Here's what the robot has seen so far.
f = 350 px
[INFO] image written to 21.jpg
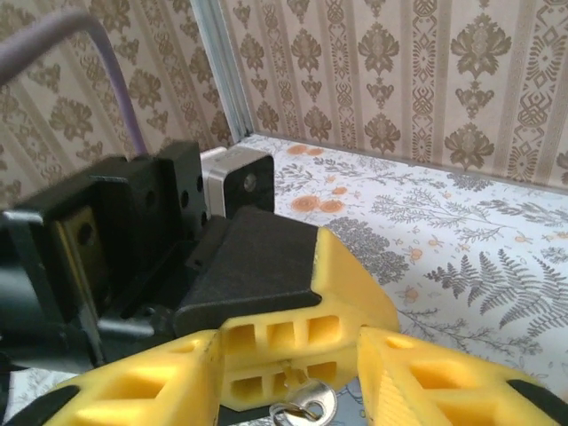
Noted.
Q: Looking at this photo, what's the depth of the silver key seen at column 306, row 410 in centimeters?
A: ~10.8 cm
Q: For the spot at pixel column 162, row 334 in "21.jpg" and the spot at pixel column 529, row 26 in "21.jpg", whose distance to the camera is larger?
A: the spot at pixel column 529, row 26 in "21.jpg"
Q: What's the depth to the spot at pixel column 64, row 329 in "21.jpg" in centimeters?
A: ~9.6 cm
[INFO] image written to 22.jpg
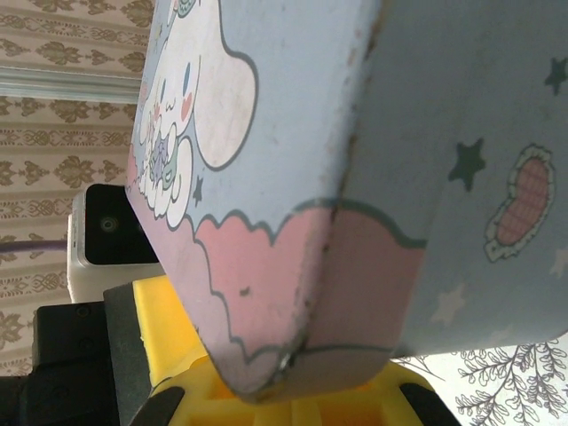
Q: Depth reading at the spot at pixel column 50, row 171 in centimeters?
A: ~67.7 cm
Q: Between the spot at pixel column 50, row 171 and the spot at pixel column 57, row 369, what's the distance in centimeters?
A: ~67.7 cm
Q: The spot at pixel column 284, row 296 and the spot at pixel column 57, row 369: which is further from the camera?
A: the spot at pixel column 57, row 369
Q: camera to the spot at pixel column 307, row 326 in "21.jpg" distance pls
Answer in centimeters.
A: ~9.9 cm
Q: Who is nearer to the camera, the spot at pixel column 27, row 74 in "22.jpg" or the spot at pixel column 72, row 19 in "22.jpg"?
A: the spot at pixel column 72, row 19 in "22.jpg"
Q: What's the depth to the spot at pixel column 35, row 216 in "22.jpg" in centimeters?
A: ~65.1 cm
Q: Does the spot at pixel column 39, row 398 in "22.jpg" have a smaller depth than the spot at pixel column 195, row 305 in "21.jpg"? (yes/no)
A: no
